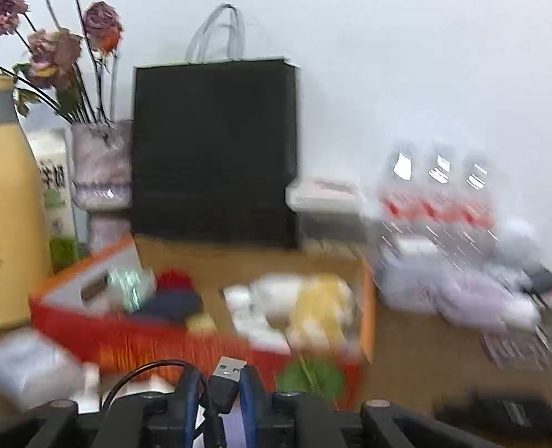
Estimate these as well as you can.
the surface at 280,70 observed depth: 20.4 inches
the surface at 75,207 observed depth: 25.2 inches
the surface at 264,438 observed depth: 3.4 inches
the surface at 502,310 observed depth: 18.7 inches
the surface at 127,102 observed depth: 27.1 inches
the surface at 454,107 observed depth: 22.9 inches
